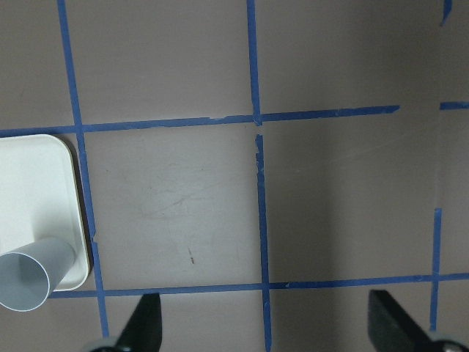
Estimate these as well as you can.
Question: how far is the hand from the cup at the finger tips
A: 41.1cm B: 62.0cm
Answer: A

